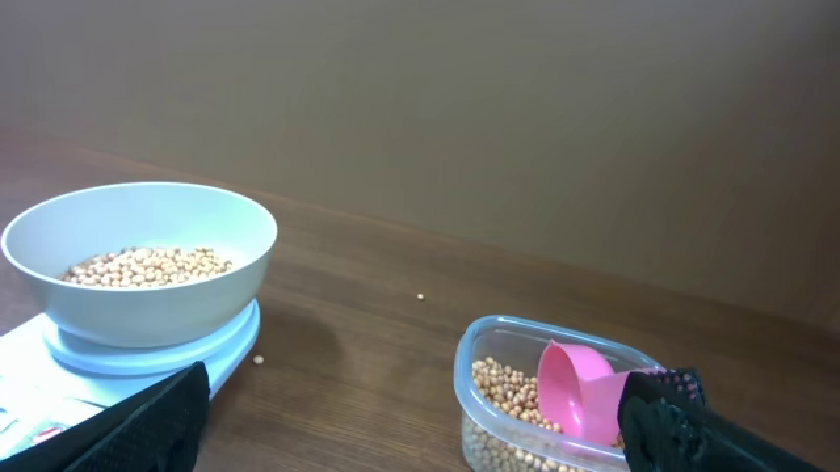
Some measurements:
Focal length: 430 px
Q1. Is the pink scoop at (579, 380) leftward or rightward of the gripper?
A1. right

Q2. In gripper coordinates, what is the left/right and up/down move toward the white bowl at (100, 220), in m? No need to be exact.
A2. left: 0.26 metres; down: 0.06 metres

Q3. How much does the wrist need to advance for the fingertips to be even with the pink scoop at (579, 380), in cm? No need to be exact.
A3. 13 centimetres

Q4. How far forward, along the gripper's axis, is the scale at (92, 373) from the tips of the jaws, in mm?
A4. 141 millimetres

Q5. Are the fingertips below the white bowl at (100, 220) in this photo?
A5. yes

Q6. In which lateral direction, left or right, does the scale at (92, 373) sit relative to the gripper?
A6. left

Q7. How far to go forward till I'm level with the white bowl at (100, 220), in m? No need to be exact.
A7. 0.24 metres

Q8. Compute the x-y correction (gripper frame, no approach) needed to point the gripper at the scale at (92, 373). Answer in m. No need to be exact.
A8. left: 0.21 metres; down: 0.13 metres

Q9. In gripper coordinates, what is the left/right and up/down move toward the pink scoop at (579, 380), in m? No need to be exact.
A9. right: 0.10 metres; down: 0.12 metres

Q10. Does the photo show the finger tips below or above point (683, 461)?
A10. above

